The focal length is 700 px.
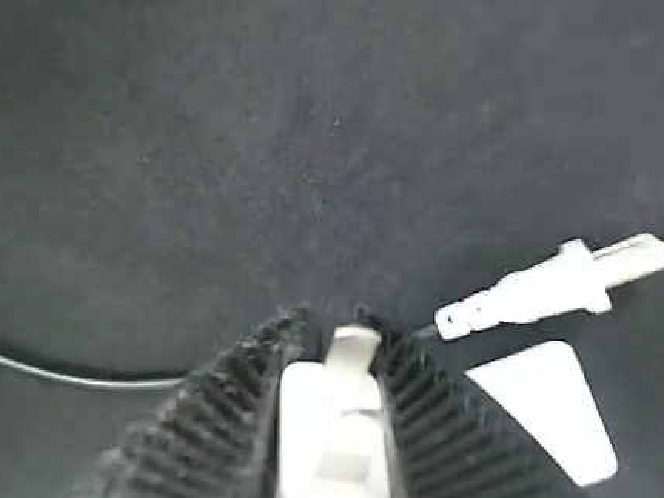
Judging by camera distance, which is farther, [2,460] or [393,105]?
[2,460]

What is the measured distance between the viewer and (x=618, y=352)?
176mm

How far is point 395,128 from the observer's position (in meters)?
0.163

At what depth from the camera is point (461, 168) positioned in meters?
0.165

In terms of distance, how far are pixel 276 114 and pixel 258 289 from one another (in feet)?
0.140

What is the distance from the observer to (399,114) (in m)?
0.162

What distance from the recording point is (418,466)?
3.69 inches

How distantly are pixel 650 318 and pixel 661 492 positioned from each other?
0.164 ft

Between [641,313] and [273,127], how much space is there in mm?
103

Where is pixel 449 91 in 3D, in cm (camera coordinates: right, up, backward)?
(2.7, 3.7, -16.1)

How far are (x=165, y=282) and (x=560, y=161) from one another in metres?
0.100

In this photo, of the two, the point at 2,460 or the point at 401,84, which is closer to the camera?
the point at 401,84

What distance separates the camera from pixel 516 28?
0.157 metres

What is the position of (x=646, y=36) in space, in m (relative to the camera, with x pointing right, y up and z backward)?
(0.072, 0.049, -0.157)

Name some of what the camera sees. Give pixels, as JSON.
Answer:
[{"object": "white two-prong plug", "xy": [328, 457]}]

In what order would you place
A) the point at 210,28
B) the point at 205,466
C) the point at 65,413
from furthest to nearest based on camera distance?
1. the point at 65,413
2. the point at 210,28
3. the point at 205,466

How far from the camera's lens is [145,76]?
16.1cm

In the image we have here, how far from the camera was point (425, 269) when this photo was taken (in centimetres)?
17.1
